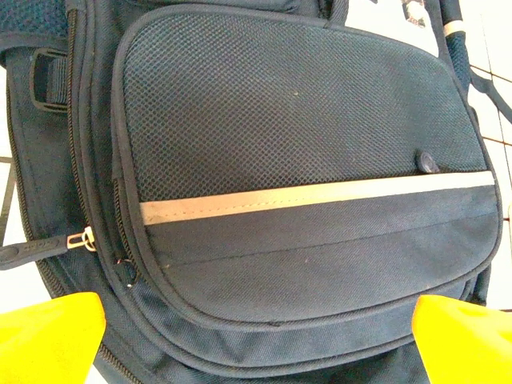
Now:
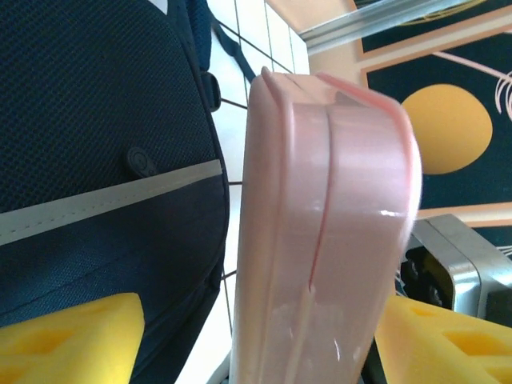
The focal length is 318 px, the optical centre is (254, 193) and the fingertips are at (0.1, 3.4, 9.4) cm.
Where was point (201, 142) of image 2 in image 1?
[473, 156]
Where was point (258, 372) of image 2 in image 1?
out of view
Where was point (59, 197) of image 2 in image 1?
[377, 177]
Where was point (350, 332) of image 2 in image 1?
out of view
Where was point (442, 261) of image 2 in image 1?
out of view
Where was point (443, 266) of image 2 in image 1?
out of view
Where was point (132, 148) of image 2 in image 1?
[423, 153]
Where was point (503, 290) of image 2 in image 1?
out of view
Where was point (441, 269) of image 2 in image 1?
out of view
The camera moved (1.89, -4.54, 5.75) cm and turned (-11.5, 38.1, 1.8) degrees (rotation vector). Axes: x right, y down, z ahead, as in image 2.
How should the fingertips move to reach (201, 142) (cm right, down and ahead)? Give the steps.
In image 1: (473, 156)
Lens distortion: small
Corrected for the turn = (473, 156) rotated by (11.5, -38.1, -1.8) degrees = (235, 97)
Shift in y = 97 - 142 = -45 px
Pixels from centre = 97 - 193 = -96 px
Depth = (focal length × move down - pixels from centre × move ahead) / shift = (318 × (-4.54) - (-96) × 5.75) / (-45) = (-1443.72 - (-552)) / (-45) = -891.72 / (-45) = 19.8 cm
Right of the camera = (x - centre x) × depth / focal length = (201 - 254) × 19.8 / 318 = -3.3 cm
Down from the camera = (y - centre y) × depth / focal length = (142 - 193) × 19.8 / 318 = -3.2 cm
Offset = (right, down, depth) - fingertips = (-3.3, -3.2, 19.8) - (0.1, 3.4, 9.4) = (-3.4, -6.6, 10.4) cm
Would the fingertips close on that exact spot? no
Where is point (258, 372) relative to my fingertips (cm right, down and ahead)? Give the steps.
In image 1: out of view, so can't triangulate
Depth by eye ≈ 8.2 cm
Right of the camera = (x - centre x) × depth / focal length = (258 - 254) × 8.2 / 318 = 0.1 cm
Down from the camera = (y - centre y) × depth / focal length = (372 - 193) × 8.2 / 318 = 4.6 cm
Offset = (right, down, depth) - fingertips = (0.1, 4.6, 8.2) - (0.1, 3.4, 9.4) = (0.0, 1.2, -1.2) cm
Would the fingertips close on that exact spot? yes
